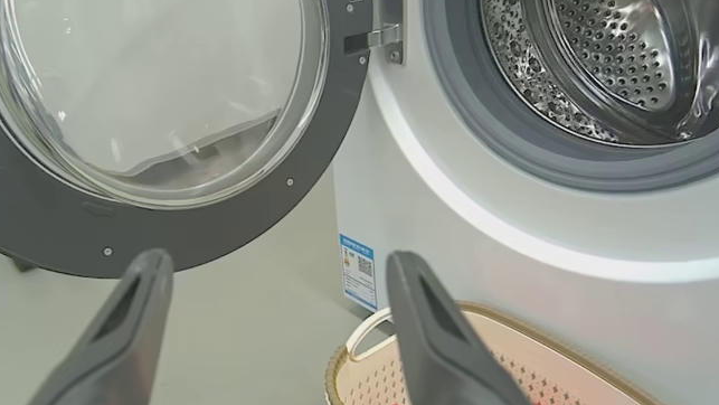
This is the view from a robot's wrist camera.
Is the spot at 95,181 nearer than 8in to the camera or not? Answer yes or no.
No.
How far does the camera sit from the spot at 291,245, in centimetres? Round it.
110cm.
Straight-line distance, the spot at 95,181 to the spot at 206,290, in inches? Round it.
22in.
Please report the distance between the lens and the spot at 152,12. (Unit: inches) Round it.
18in.
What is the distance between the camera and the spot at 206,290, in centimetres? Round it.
96cm.
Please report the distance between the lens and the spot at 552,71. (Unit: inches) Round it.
26in.
